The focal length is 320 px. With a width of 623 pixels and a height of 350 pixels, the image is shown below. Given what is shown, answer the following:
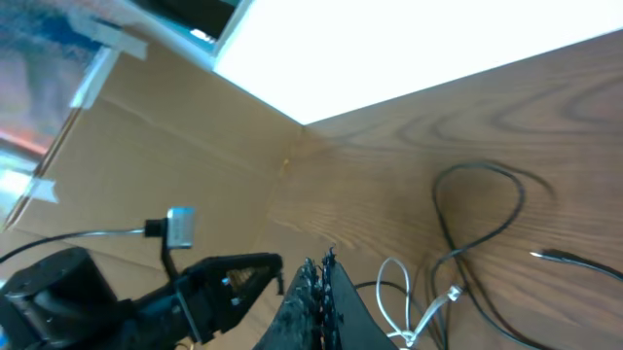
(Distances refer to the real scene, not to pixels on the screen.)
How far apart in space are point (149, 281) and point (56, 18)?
0.734m

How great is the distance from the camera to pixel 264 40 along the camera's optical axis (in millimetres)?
719

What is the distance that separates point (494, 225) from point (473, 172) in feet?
0.291

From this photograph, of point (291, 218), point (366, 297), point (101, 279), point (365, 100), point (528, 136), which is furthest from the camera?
point (291, 218)

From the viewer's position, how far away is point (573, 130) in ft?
1.203

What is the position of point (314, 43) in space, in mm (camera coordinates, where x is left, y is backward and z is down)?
(-13, -650, -269)

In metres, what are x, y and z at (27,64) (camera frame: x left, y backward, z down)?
(0.694, -0.774, -0.270)

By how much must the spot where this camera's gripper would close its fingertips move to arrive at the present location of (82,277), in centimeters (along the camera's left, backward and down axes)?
(18.4, -16.0, 5.0)

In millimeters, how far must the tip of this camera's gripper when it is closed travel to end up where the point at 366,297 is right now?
468

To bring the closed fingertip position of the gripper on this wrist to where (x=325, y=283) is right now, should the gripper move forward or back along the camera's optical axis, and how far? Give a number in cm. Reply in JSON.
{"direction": "back", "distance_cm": 1.9}

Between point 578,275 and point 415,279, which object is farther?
point 415,279

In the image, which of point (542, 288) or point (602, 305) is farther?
point (542, 288)

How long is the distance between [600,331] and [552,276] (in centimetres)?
5.6

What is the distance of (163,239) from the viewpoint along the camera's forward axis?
1.010 ft

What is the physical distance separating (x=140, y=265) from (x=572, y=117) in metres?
0.998

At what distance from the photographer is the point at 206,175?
3.155ft

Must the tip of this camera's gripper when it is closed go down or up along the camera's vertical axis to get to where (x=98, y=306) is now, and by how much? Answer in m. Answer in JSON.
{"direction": "down", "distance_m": 0.078}

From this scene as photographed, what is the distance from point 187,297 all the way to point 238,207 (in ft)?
2.414

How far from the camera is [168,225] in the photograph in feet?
1.016

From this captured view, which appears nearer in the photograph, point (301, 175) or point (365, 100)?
point (365, 100)

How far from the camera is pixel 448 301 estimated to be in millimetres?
403

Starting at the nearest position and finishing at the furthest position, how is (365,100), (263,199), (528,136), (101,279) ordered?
(101,279) → (528,136) → (365,100) → (263,199)

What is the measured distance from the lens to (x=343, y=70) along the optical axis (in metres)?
0.697

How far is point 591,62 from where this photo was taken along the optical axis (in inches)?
15.14

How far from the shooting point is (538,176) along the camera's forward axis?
378 millimetres

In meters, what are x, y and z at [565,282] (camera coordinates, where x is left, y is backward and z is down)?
(-0.256, -0.312, 0.109)

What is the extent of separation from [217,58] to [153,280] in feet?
2.184
